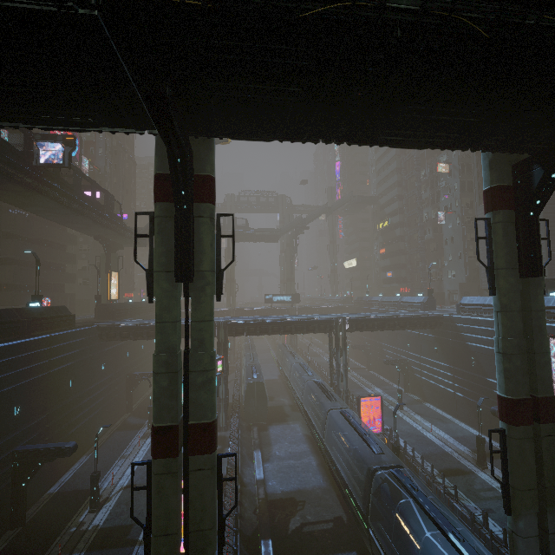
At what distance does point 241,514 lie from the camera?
1903 centimetres

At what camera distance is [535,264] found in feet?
37.4

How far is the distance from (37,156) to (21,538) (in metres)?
25.3

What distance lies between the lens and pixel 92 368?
28.2 m

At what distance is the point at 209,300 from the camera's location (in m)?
10.2

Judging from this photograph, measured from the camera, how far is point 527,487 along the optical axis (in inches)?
443

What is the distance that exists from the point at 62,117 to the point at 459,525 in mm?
21605

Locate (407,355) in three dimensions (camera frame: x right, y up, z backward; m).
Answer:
(19.29, -11.55, -41.28)

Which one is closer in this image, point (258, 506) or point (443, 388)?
point (258, 506)

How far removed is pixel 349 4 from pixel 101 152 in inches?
2342

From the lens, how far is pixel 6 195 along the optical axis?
22531 mm

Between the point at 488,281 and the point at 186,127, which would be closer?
the point at 186,127

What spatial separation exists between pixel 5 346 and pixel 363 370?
166 feet

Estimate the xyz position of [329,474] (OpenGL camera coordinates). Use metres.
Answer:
(4.59, -17.27, -24.30)

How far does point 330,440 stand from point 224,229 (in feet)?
168

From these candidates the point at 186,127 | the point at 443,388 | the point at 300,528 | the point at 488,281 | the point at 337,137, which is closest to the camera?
the point at 186,127

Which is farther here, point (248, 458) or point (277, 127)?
point (248, 458)

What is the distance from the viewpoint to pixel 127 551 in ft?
53.0

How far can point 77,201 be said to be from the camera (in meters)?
26.4

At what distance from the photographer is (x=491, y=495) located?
65.5 feet

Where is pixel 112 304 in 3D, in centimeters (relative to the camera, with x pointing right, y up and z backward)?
(-2035, -337, -3419)

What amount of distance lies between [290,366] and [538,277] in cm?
3526

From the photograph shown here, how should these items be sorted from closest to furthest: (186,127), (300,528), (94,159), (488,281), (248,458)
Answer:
(186,127) < (488,281) < (300,528) < (248,458) < (94,159)
